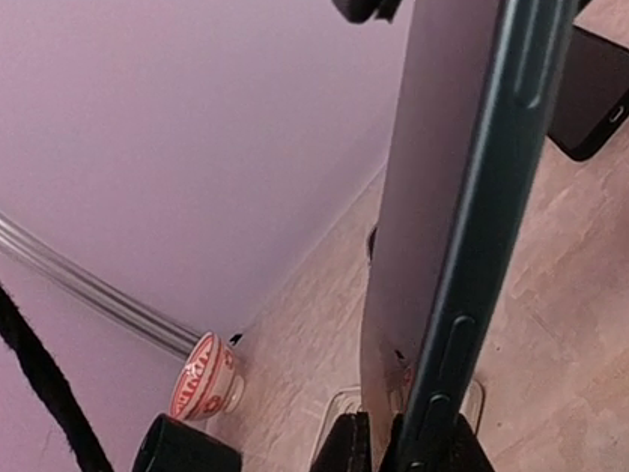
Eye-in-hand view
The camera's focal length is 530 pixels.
The approach-axis offset between the TCP and the phone at [607, 80] is 9.1 in.
The sideways and vertical offset from the gripper's axis to the phone at [607, 80] is 5.1 in right and 0.2 in up.
